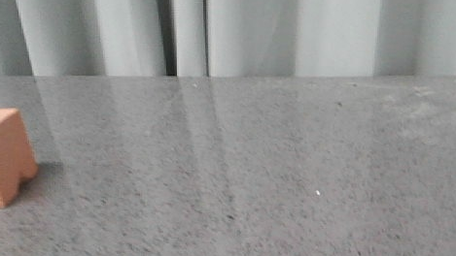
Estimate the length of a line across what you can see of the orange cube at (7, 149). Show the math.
True size: about 7.7 cm
Opposite edges: (7, 109), (7, 205)
Apparent size = 205 - 109 = 96 px
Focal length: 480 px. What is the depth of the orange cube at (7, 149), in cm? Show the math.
Distance = focal length * true size / apparent size = 480 * 7.7 / 96 = 38.5 cm
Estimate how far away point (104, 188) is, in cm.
39.5
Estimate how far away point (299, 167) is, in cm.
42.1
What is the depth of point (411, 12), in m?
0.63
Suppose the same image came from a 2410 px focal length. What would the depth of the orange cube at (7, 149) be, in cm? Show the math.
Distance = focal length * true size / apparent size = 2410 * 7.7 / 96 = 193.3 cm
